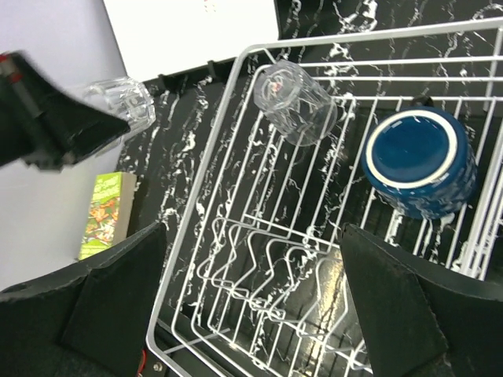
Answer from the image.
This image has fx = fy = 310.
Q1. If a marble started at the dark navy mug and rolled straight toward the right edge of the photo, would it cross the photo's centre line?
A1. no

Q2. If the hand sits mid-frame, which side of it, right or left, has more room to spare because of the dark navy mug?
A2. left

